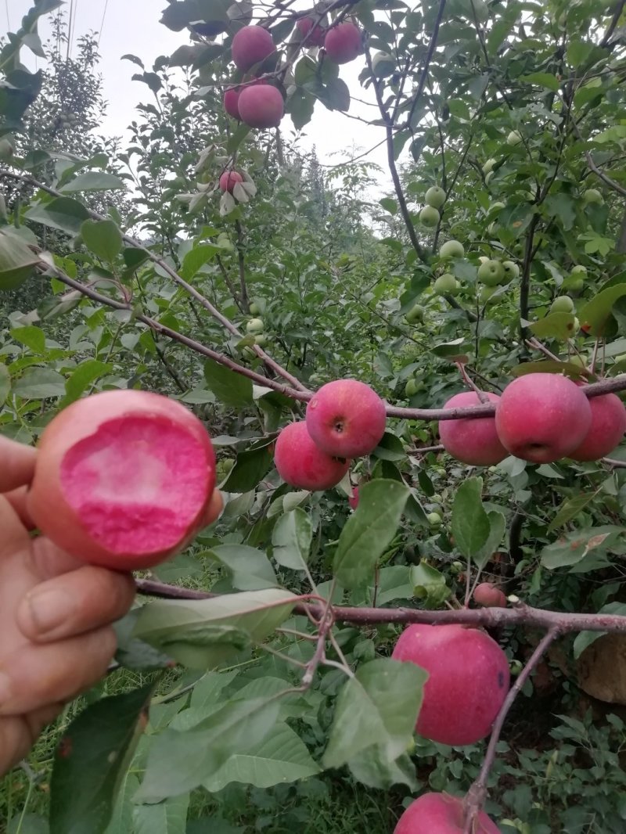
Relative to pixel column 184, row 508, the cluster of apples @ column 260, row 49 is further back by 457 mm.
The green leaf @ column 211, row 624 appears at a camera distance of 283 mm.
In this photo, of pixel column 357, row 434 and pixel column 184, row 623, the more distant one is pixel column 357, row 434.
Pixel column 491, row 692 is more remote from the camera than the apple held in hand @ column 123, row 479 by 116 mm.
